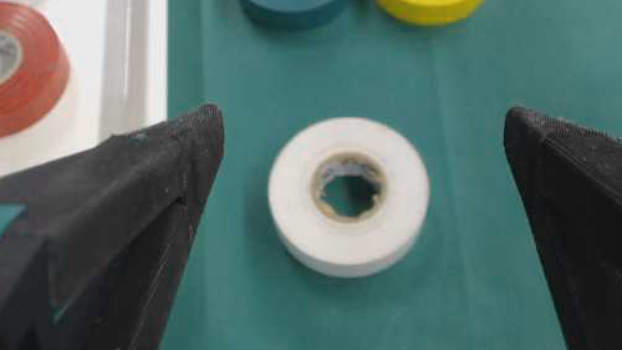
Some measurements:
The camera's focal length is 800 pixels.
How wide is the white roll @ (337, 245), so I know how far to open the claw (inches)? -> I'd estimate 3.0 inches.
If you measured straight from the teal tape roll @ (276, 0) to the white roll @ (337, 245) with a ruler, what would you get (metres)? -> That's roughly 0.147 metres.
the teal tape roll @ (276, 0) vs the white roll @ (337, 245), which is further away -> The teal tape roll, by depth.
